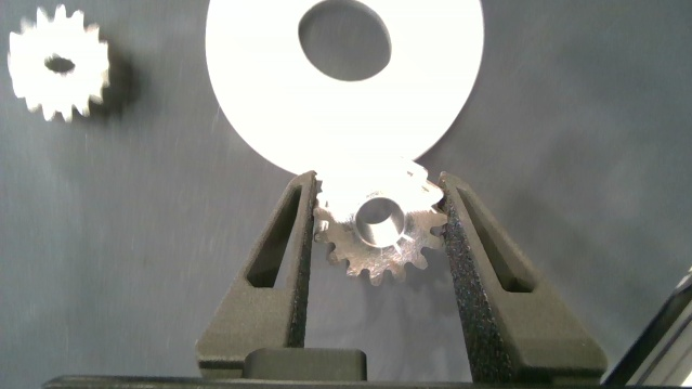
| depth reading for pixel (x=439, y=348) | 19.4 centimeters. |
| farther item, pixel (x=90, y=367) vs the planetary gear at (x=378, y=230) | Pixel (x=90, y=367). |
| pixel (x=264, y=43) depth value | 17.7 centimeters. |
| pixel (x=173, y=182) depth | 18.1 centimeters. |
